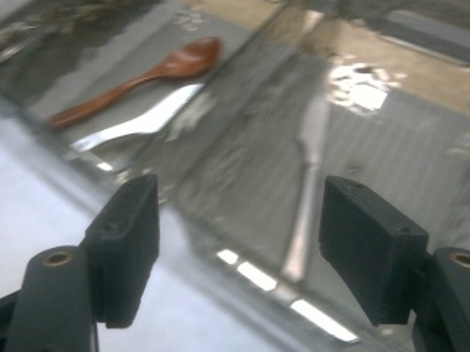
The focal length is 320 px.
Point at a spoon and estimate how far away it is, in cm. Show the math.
Location: (143, 78)
Edge pixels: (58, 127), (221, 45)
Apparent size = √((221 - 58)² + (127 - 45)²) = 182 px
True size ≈ 17.1 cm
Distance = focal length × true size / apparent size = 320 × 17.1 / 182 = 30.1 cm
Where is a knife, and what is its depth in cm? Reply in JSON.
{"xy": [307, 191], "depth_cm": 25.1}
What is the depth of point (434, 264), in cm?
6.5
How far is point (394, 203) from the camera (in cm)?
24.1
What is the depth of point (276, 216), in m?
0.242
